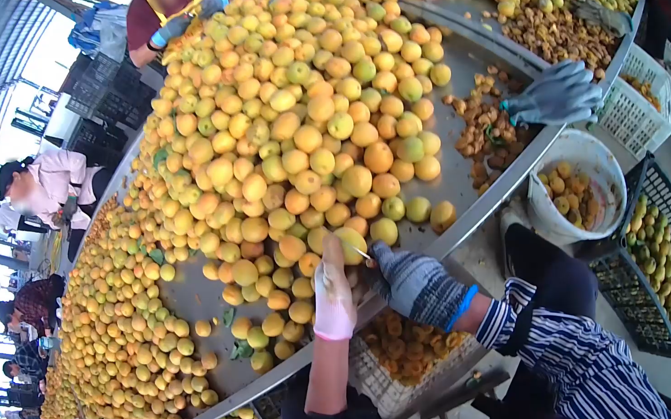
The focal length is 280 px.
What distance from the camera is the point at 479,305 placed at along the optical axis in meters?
0.263

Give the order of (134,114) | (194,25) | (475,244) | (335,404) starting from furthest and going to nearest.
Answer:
(134,114)
(194,25)
(475,244)
(335,404)

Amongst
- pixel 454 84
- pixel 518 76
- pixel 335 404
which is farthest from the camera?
pixel 454 84

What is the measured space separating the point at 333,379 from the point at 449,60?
67.2cm

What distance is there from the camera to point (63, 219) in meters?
0.957

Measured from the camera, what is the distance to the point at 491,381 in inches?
23.53

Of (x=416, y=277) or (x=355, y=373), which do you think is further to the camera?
(x=355, y=373)

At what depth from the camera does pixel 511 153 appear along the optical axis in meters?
0.409

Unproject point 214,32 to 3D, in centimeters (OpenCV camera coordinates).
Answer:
(-26.9, -42.0, 50.8)

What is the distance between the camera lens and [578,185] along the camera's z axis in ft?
1.834

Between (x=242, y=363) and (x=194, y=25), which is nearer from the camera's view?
(x=242, y=363)

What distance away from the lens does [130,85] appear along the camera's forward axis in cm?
168.7

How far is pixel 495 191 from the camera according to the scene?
0.369m

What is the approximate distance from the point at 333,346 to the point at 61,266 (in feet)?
14.572

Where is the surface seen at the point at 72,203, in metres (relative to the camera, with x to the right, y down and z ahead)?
(-1.414, -0.085, 1.011)

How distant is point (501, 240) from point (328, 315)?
63.6 cm

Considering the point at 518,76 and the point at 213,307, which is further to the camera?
the point at 213,307

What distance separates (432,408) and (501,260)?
47.6 centimetres

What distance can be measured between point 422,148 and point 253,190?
296 mm

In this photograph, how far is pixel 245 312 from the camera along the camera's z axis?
1.772 feet

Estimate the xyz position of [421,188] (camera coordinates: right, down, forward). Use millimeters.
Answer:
(157, -41, 497)

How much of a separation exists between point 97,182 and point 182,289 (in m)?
1.039

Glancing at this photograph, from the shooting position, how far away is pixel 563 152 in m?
0.579
